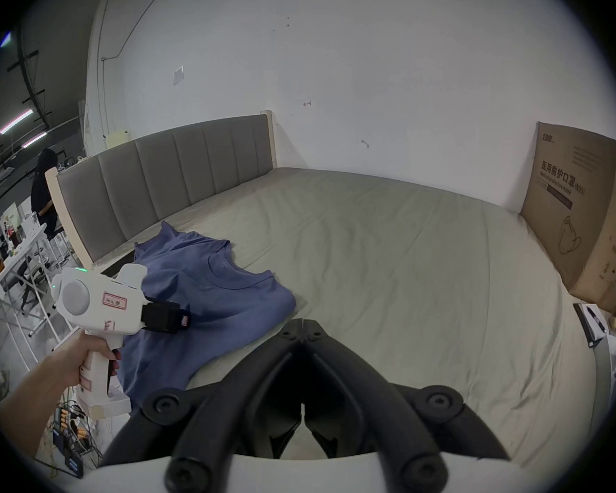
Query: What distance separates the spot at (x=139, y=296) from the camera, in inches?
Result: The depth is 8.2in.
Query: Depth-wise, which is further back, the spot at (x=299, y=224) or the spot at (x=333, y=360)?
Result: The spot at (x=299, y=224) is deeper.
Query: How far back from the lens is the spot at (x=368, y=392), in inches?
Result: Depth: 2.1in.
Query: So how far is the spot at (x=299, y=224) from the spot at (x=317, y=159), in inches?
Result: My estimate is 27.6in.
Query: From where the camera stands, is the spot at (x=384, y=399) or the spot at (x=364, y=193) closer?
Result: The spot at (x=384, y=399) is closest.
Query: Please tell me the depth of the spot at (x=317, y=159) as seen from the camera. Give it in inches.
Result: The spot at (x=317, y=159) sits about 43.1in away.
